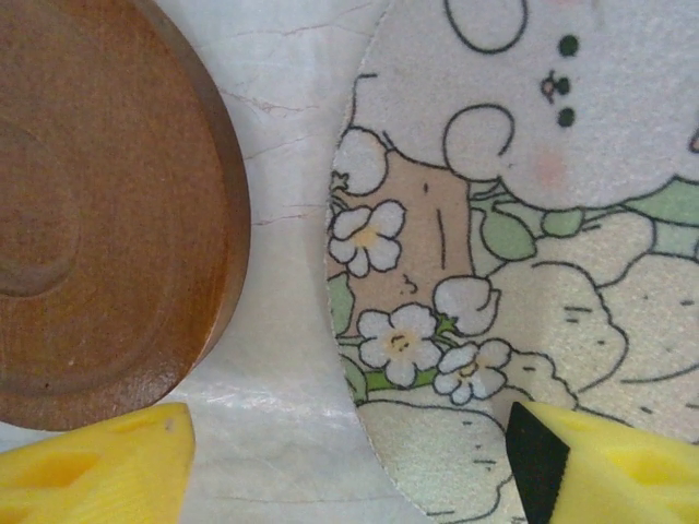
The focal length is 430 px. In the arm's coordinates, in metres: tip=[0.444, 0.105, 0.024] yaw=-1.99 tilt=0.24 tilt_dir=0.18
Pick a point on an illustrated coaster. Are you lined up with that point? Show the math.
Illustrated coaster: at (513, 215)
Going straight down, the gripper lands at: (355, 406)
Error right in the picture ≈ 0.032 m
Error up in the picture ≈ 0.045 m
Picture right, in the arm's axes = (cos(yaw), sin(yaw)) = (cos(-1.99), sin(-1.99)) = (-0.407, -0.913)
Picture up, in the arm's axes = (-sin(yaw), cos(yaw)) = (0.913, -0.407)
Move = error right × picture right + error up × picture up = 0.032 × (-0.407, -0.913) + 0.045 × (0.913, -0.407) = (0.028, -0.048) m
New position = tip + move = (0.444, 0.105) + (0.028, -0.048) = (0.472, 0.057) m
Distance to move = √(0.028² + (-0.048)²) = 0.056 m
Lined up (within 0.02 m)? 0.056 ≥ 0.02, so no
